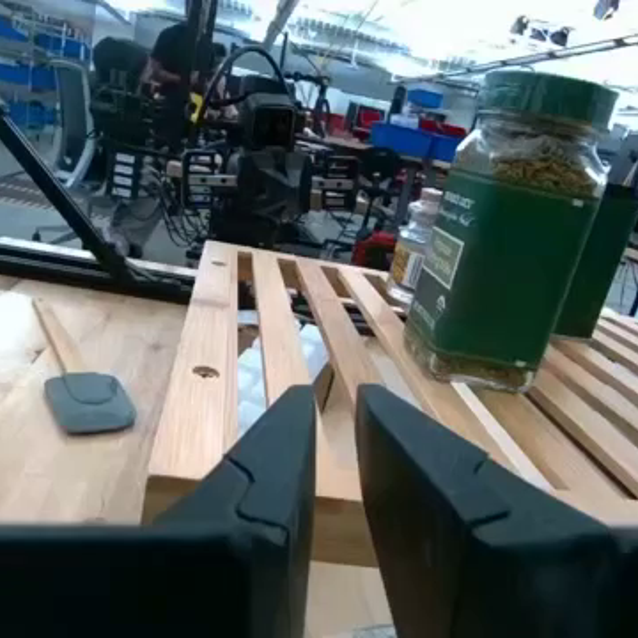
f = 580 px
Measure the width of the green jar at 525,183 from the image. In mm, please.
49 mm
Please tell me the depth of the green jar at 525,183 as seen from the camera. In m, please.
0.188 m
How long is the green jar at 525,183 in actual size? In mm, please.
106 mm
